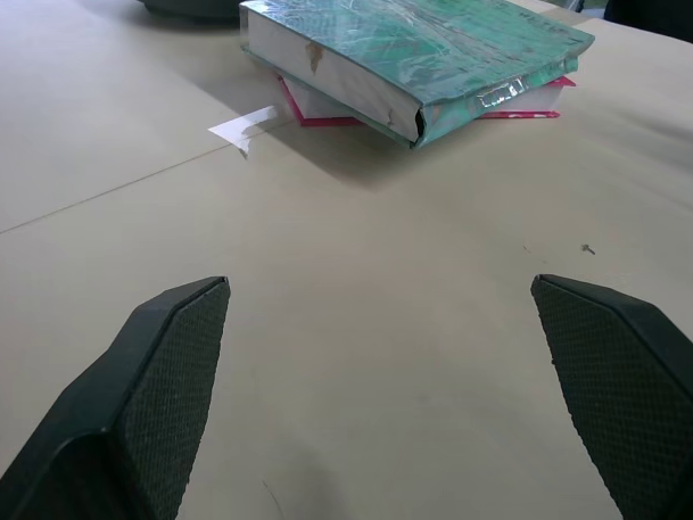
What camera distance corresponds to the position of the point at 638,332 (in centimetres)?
6.9

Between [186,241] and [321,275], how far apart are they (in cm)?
6.5

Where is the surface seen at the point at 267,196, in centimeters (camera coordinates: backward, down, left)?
(-23.9, -3.4, 4.2)

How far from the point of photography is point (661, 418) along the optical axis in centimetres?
6.4

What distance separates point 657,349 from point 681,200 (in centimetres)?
29.3

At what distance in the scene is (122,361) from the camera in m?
0.063

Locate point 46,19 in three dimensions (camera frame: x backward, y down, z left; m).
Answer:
(-0.382, -0.211, 0.263)

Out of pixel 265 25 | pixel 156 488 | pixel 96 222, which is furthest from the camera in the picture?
pixel 265 25

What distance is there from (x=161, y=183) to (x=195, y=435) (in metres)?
0.186

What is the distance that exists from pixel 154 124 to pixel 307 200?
0.387ft

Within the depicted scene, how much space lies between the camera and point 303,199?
241mm

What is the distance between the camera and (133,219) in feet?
0.699

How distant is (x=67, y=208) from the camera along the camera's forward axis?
0.695 feet

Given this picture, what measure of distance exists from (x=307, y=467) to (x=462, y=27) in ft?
1.066

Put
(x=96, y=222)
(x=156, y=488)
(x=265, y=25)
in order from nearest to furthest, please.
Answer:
(x=156, y=488)
(x=96, y=222)
(x=265, y=25)

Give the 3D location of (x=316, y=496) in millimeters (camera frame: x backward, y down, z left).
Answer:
(-132, 70, 9)

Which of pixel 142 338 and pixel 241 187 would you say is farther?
pixel 241 187

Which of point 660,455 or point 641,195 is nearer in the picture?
point 660,455

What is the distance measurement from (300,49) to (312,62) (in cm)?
1.2

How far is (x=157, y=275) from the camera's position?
0.189 metres

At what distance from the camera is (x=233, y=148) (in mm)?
268

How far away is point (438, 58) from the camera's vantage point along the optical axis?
0.906 feet

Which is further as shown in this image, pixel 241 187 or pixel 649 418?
pixel 241 187
